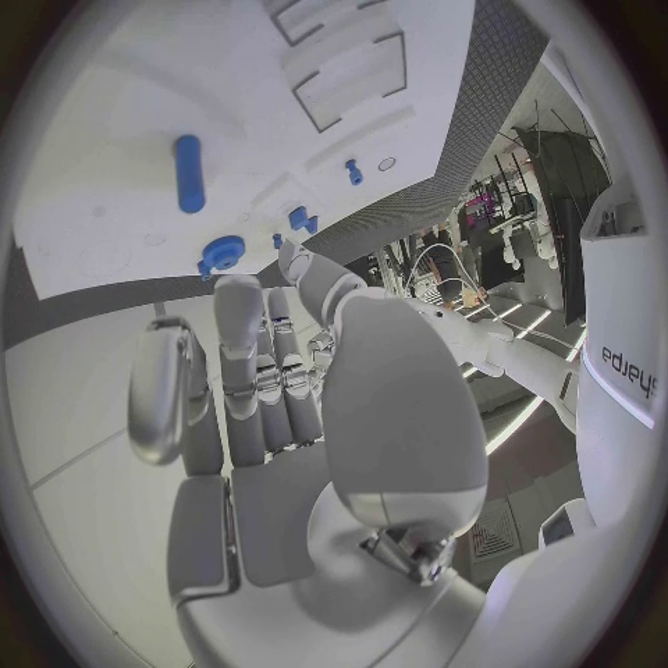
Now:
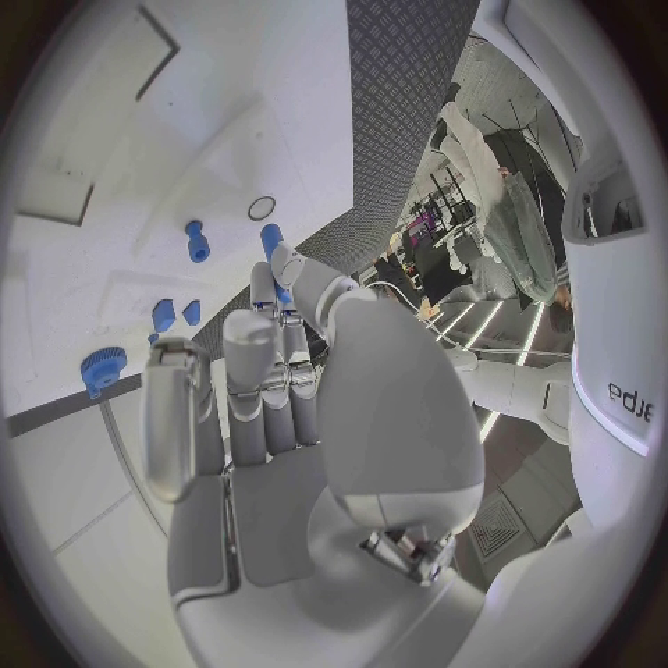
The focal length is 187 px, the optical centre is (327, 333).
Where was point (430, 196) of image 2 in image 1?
[492, 178]
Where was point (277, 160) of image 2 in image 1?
[405, 140]
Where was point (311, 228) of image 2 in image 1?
[403, 185]
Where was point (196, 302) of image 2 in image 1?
[316, 217]
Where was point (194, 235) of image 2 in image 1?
[352, 168]
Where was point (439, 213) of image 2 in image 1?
[499, 198]
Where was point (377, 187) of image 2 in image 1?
[454, 162]
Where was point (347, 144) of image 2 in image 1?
[442, 138]
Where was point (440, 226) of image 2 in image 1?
[499, 212]
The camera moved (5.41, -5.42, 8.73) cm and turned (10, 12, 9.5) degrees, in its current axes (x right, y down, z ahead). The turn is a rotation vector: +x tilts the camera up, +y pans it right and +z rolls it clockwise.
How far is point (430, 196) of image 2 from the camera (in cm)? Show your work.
Same point in image 1: (492, 178)
Lens distortion: too large to triangulate
Depth by eye ≈ 232.4 cm
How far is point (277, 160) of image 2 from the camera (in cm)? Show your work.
Same point in image 1: (405, 140)
Lens distortion: too large to triangulate
Depth by eye ≈ 9.9 cm
